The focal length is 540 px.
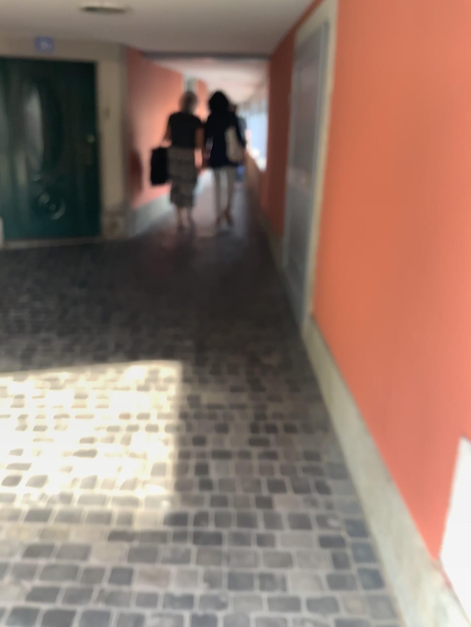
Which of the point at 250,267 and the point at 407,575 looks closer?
the point at 407,575

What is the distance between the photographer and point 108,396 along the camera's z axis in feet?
9.11

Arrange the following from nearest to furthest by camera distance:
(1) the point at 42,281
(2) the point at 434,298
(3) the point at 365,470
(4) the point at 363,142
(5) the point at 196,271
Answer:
(2) the point at 434,298, (3) the point at 365,470, (4) the point at 363,142, (1) the point at 42,281, (5) the point at 196,271

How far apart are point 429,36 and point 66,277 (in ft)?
12.1

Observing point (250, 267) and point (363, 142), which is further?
point (250, 267)

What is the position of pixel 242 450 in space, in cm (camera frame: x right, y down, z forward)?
(4, 64, 239)

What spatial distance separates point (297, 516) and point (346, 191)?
4.99 feet

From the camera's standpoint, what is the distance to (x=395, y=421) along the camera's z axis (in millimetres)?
1812

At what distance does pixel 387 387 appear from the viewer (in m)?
1.91

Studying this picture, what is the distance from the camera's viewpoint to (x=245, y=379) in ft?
9.87

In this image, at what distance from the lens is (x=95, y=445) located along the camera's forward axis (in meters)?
2.37

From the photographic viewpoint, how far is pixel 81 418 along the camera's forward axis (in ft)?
8.44

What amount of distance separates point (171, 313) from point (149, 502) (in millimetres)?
1960

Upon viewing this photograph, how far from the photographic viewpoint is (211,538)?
1894mm

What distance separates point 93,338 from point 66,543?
1758 mm

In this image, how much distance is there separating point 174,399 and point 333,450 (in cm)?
86

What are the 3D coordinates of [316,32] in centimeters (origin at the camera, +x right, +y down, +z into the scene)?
(52, -176, 343)

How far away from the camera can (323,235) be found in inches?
123

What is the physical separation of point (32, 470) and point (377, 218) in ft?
5.67

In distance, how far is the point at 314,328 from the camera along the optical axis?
331 cm

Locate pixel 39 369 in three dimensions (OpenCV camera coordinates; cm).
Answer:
(-111, 36, 304)

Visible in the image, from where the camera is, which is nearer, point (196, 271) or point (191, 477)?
point (191, 477)

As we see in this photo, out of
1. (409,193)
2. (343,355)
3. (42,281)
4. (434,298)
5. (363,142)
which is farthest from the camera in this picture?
(42,281)
